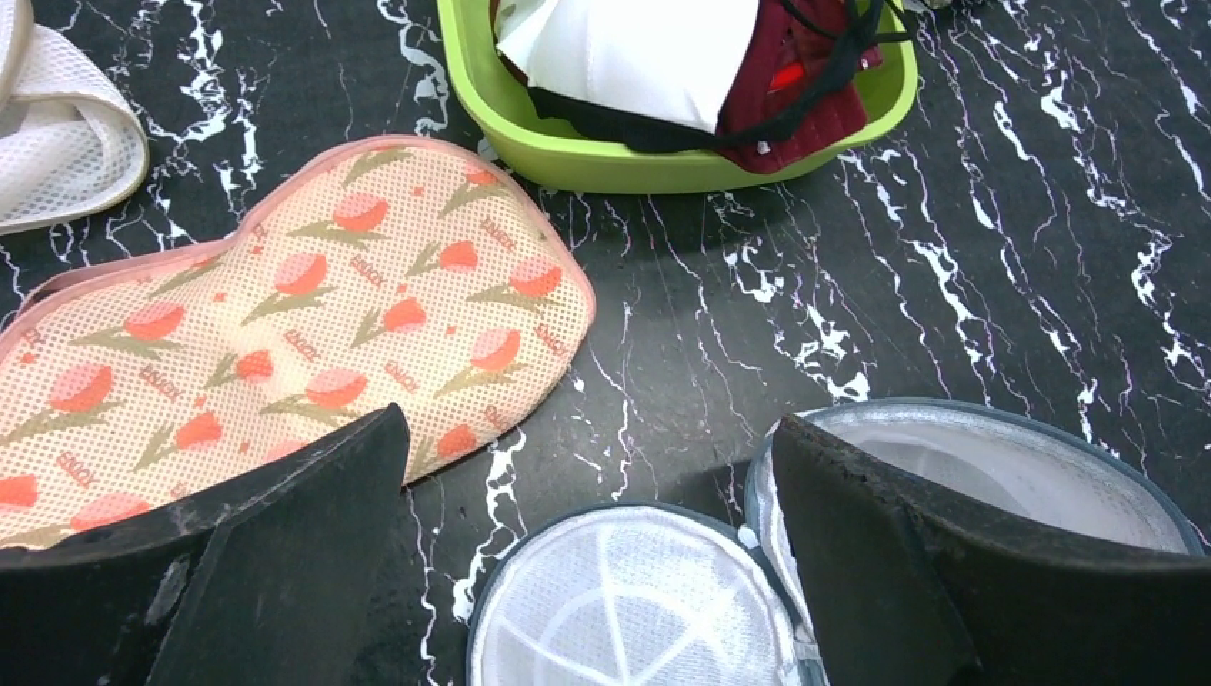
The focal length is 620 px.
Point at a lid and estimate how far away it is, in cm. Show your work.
Location: (629, 599)
Opposite edges: (485, 594), (779, 595)
Size in the image = sqrt((779 - 485)^2 + (595 - 594)^2) = 294 px
Real size: about 13.6 cm
Distance = focal length * real size / size in the image = 620 * 13.6 / 294 = 28.7 cm
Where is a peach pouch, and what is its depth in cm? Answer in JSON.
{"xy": [393, 289], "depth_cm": 33.5}
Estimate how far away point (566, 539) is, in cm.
28.7
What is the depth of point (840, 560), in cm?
10.5
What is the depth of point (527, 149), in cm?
31.7
